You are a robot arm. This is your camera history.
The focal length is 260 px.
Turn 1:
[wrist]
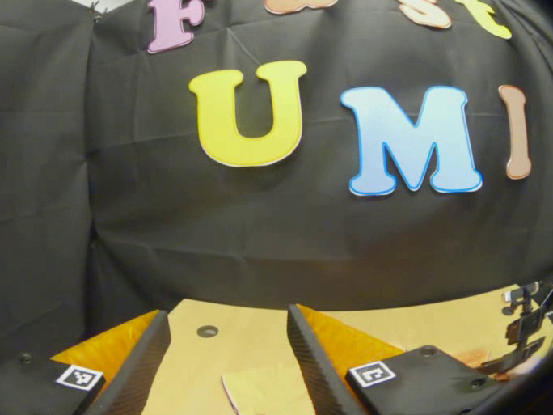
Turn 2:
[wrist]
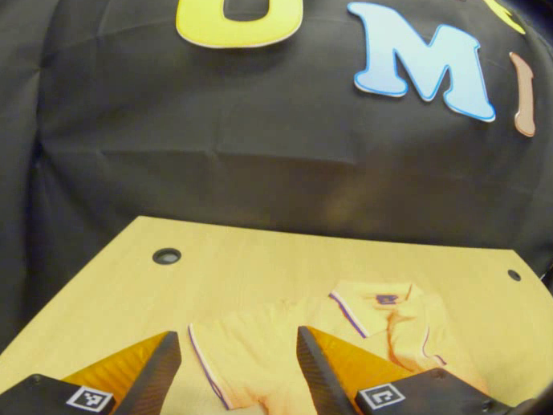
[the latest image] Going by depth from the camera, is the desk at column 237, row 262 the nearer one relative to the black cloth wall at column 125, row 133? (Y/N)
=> Y
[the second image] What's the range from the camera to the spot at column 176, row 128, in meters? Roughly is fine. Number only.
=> 0.55
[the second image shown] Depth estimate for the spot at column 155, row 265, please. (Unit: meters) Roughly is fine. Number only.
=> 0.43
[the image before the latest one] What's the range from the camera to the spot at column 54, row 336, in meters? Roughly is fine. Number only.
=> 0.57
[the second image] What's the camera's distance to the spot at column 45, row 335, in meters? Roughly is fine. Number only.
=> 0.20
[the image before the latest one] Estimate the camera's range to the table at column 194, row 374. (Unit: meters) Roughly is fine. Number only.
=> 0.45
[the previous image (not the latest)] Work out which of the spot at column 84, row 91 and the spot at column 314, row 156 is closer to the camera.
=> spot at column 314, row 156
